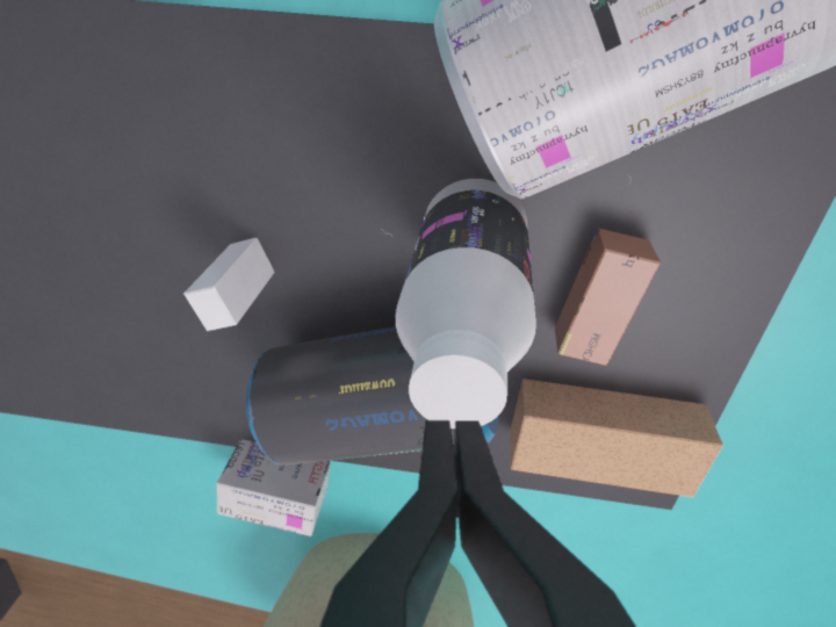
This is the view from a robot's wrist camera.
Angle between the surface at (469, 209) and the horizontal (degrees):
90
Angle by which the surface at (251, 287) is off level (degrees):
90
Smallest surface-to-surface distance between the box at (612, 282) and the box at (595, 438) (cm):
3.5
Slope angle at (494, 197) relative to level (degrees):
90
